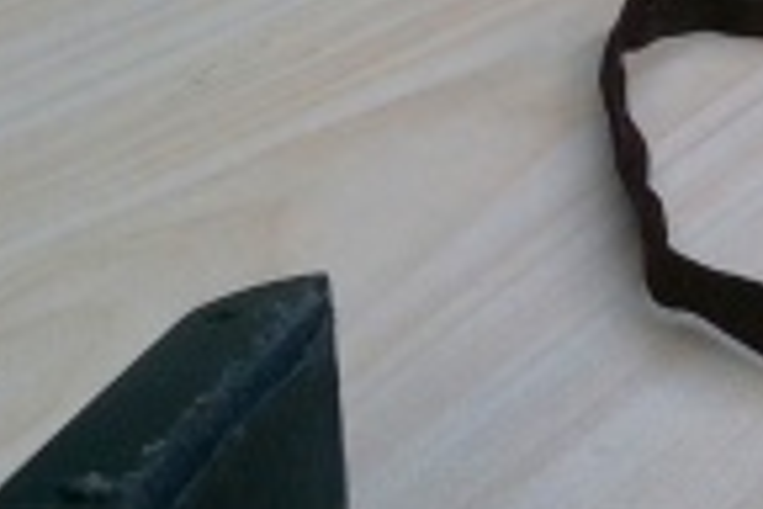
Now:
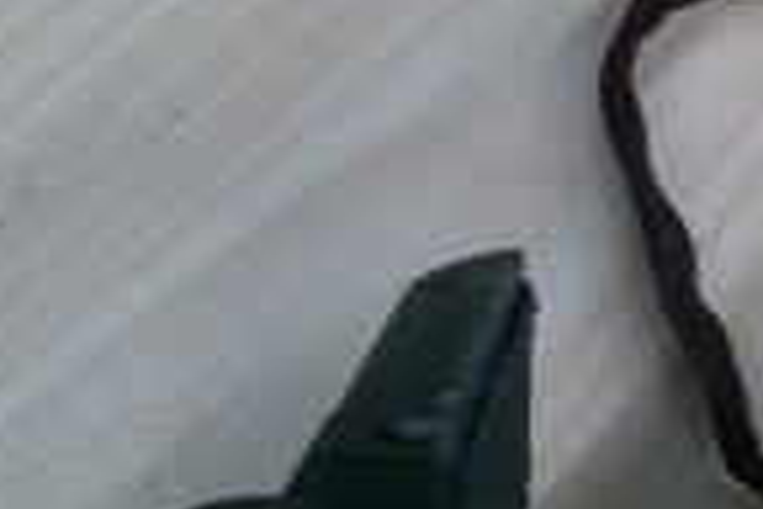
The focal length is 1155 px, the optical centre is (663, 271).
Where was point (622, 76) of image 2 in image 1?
[616, 60]
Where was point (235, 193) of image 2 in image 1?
[337, 98]
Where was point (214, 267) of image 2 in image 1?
[312, 136]
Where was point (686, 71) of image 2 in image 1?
[666, 71]
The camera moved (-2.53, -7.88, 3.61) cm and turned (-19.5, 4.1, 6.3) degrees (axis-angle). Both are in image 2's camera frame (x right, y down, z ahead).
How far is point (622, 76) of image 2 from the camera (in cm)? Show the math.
In image 1: (616, 60)
Lens distortion: small
Without the rotation = (616, 60) rotated by (19.5, -4.1, -6.3) degrees = (470, -382)
Shift in y = -382 − 76 = -458 px
Pixels from centre = -382 − 271 = -653 px
Depth = (focal length × move down − pixels from centre × move ahead) / shift = (1155 × (-7.88) − (-653) × 3.61) / (-458) = (-9101.4 − (-2357.33)) / (-458) = -6744.07 / (-458) = 14.7 cm
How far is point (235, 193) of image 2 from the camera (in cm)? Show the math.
In image 1: (337, 98)
Lens distortion: small
Without the rotation = (337, 98) rotated by (19.5, -4.1, -6.3) degrees = (158, -304)
Shift in y = -304 − 193 = -497 px
Pixels from centre = -304 − 271 = -575 px
Depth = (focal length × move down − pixels from centre × move ahead) / shift = (1155 × (-7.88) − (-575) × 3.61) / (-497) = (-9101.4 − (-2075.75)) / (-497) = -7025.65 / (-497) = 14.1 cm
